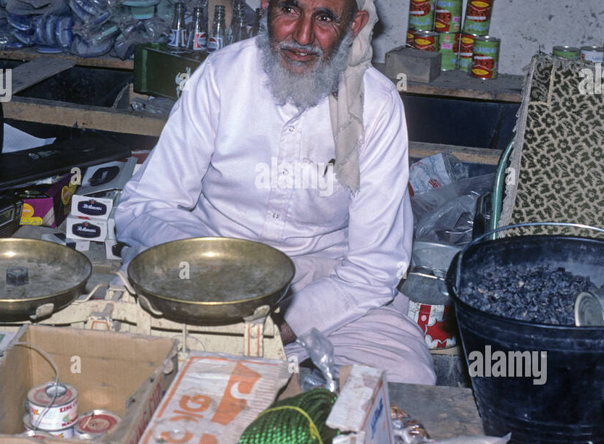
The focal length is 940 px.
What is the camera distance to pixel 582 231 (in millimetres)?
2959

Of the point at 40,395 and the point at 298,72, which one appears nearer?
the point at 40,395

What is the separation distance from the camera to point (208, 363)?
73.4 inches

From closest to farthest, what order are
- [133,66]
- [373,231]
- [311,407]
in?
[311,407]
[373,231]
[133,66]

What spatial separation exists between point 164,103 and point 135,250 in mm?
1995

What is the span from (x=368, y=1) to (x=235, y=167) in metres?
0.66

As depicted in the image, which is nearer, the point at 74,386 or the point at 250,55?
the point at 74,386

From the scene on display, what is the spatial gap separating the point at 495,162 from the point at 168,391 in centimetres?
273

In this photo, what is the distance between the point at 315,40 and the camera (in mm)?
2824

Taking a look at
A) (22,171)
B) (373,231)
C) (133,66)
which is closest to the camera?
(373,231)

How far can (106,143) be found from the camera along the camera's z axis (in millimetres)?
4348

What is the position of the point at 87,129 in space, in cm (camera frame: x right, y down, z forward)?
(-105, -46, 462)

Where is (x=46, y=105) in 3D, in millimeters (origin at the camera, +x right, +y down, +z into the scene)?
(-1221, -558, 4491)

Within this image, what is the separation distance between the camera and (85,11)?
490 cm

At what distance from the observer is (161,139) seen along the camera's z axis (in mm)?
2993

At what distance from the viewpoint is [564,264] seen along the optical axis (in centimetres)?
225

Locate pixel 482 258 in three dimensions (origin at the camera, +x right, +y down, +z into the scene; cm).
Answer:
(42, 9, 220)

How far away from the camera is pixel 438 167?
4.05 m

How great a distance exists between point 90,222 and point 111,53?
144cm

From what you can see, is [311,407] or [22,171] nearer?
[311,407]

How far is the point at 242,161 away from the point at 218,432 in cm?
141

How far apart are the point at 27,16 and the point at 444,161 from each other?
2.39m

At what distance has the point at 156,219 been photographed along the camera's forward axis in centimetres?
279
